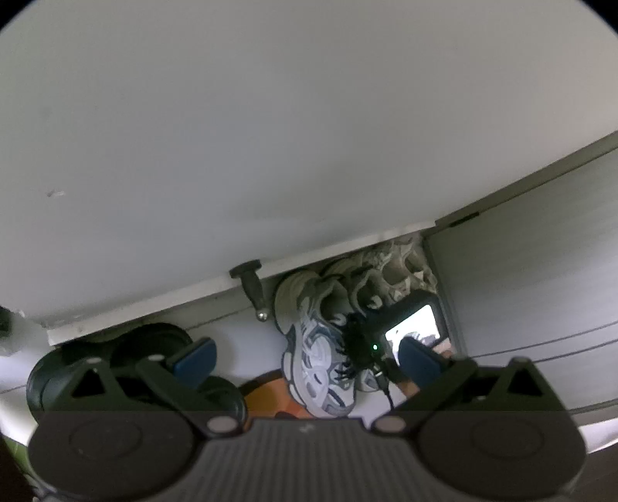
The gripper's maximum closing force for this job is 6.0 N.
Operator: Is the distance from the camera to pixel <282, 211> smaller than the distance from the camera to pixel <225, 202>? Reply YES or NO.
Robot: NO
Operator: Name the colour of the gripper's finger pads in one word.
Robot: Blue
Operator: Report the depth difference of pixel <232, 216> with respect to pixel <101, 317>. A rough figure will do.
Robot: -8 cm
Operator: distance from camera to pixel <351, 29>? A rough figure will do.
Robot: 6 cm
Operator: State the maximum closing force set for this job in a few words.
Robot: 6.0 N
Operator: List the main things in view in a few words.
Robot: Shoes, white door, door stop, gripper, lit screen
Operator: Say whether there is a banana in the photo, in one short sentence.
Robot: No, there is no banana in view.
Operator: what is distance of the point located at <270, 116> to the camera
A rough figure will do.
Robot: 10 cm
